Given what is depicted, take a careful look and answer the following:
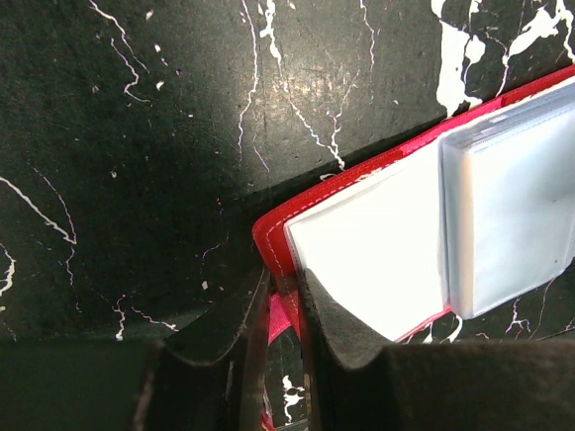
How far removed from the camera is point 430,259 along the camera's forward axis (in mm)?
165

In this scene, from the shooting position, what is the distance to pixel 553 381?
0.103ft

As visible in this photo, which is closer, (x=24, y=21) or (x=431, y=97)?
(x=24, y=21)

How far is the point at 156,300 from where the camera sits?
0.460 feet

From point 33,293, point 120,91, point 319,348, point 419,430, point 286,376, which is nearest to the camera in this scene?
point 419,430

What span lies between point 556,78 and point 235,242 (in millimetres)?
131

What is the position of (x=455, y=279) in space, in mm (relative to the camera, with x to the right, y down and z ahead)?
(74, 28, 170)

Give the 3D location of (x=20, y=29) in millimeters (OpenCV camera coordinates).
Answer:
(-62, -43, 90)

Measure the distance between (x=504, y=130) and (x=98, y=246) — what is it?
0.462 ft

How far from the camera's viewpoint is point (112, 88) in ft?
0.334

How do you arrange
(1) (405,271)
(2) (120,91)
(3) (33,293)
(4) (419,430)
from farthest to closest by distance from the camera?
1. (1) (405,271)
2. (3) (33,293)
3. (2) (120,91)
4. (4) (419,430)

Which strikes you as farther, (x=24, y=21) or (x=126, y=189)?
(x=126, y=189)

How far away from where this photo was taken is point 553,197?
156 mm

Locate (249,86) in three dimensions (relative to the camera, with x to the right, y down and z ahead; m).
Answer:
(-0.011, -0.037, 0.112)

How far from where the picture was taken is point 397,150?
0.134 m

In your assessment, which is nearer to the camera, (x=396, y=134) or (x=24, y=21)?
(x=24, y=21)

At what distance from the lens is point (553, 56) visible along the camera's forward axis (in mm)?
139

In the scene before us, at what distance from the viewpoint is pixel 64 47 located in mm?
94

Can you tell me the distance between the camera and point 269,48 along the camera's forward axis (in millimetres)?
109

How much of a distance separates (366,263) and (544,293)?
13.9 cm

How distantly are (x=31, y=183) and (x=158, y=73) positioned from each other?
0.155 feet

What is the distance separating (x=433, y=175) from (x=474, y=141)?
0.058 ft

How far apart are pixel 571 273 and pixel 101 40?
0.255 meters
